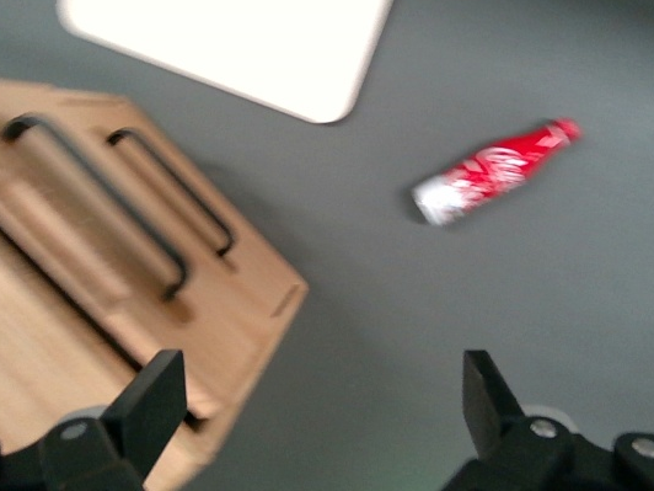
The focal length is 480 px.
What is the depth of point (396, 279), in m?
0.604
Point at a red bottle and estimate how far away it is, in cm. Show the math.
Pixel: (499, 167)
Opposite edges: (421, 209), (577, 126)
Apparent size = √((577 − 421)² + (209 − 126)²) = 177 px
Real size ≈ 20.2 cm
Depth = focal length × real size ÷ apparent size = 480 × 20.2 ÷ 177 = 54.8 cm
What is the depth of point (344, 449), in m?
0.652
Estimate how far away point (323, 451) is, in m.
0.656
